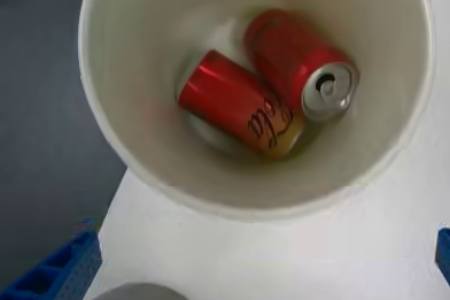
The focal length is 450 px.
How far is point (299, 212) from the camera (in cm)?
25.5
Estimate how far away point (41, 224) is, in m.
1.233
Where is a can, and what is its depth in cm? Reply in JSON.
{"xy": [295, 60], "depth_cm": 38.2}
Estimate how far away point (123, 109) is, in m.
0.287
